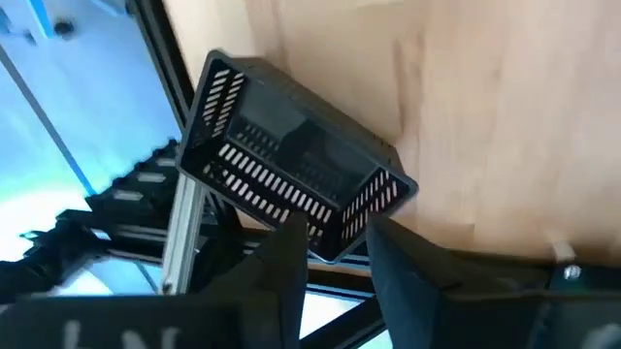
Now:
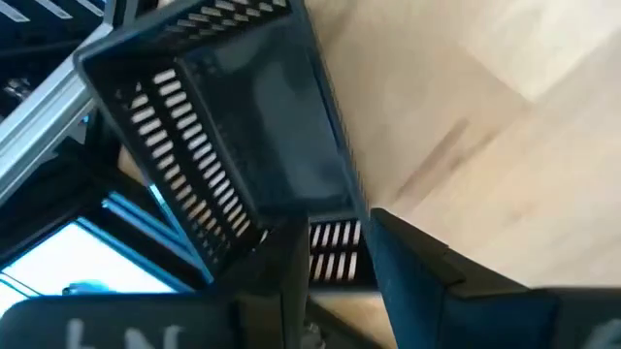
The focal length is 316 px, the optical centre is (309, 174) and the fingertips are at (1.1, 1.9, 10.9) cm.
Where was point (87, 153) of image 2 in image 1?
[223, 228]
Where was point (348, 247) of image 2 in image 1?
[386, 183]
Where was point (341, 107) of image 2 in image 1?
[321, 95]
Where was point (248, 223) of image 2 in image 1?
[330, 212]
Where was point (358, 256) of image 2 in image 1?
[396, 182]
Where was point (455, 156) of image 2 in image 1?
[413, 68]
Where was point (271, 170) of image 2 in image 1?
[324, 165]
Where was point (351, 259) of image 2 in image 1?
[393, 186]
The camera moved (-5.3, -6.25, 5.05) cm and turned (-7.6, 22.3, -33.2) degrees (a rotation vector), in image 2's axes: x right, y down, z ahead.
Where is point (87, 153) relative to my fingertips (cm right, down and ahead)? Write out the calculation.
In image 1: (223, 228)
Lens distortion: small
Corrected for the turn = (223, 228) rotated by (7.6, -22.3, 33.2) degrees = (67, 86)
Disparity in y = 86 - 153 = -67 px
Pixels from centre = 86 - 174 = -88 px
Depth = (focal length × move down - pixels from centre × move ahead) / disparity = (316 × (-6.25) - (-88) × 5.05) / (-67) = (-1975 - (-444.4)) / (-67) = -1530.6 / (-67) = 22.8 cm
Right of the camera ≈ -16.2 cm
Down from the camera ≈ -1.6 cm
From the fingertips = (right, down, depth) - fingertips = (-16.2, -1.6, 22.8) - (1.1, 1.9, 10.9) = (-17.3, -3.5, 11.9) cm
Between the fingers? no
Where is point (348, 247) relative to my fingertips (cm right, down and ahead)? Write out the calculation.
In image 1: (386, 183)
Lens distortion: small
Corrected for the turn = (386, 183) rotated by (7.6, -22.3, 33.2) degrees = (262, 148)
Disparity in y = 148 - 247 = -99 px
Pixels from centre = 148 - 174 = -26 px
Depth = (focal length × move down - pixels from centre × move ahead) / disparity = (316 × (-6.25) - (-26) × 5.05) / (-99) = (-1975 - (-131.3)) / (-99) = -1843.7 / (-99) = 18.6 cm
Right of the camera = (x - centre x) × depth / focal length = (348 - 309) × 18.6 / 316 = 2.3 cm
Down from the camera = (y - centre y) × depth / focal length = (247 - 174) × 18.6 / 316 = 4.3 cm
From the fingertips = (right, down, depth) - fingertips = (2.3, 4.3, 18.6) - (1.1, 1.9, 10.9) = (1.2, 2.4, 7.7) cm
Between the fingers? no
